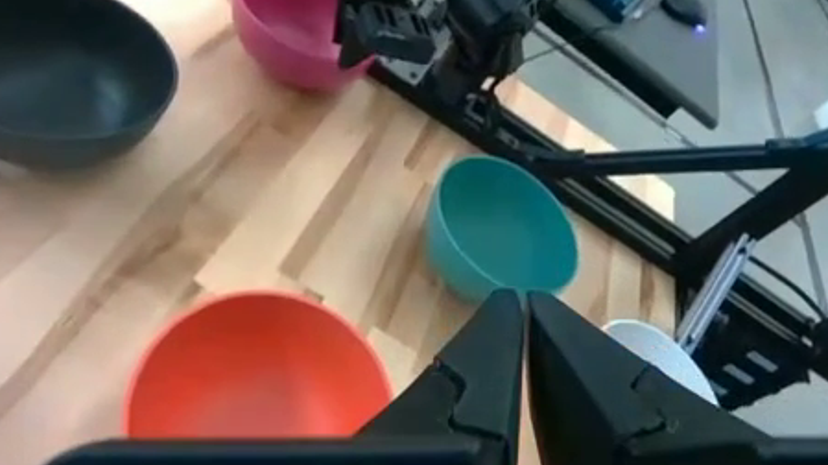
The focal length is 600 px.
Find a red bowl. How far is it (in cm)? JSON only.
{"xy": [260, 369], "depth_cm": 39.5}
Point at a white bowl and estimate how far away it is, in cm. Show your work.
Position in the image: (640, 333)
Opposite edges: (616, 321), (708, 383)
Apparent span = sqrt((708 - 616)^2 + (383 - 321)^2) = 111 px
Physical span ≈ 10.3 cm
Distance = focal length * physical span / apparent span = 600 * 10.3 / 111 = 55.7 cm
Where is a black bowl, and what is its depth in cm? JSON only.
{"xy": [39, 65], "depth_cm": 43.6}
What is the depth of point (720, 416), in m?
0.06
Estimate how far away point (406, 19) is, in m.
0.43
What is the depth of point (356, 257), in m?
0.51
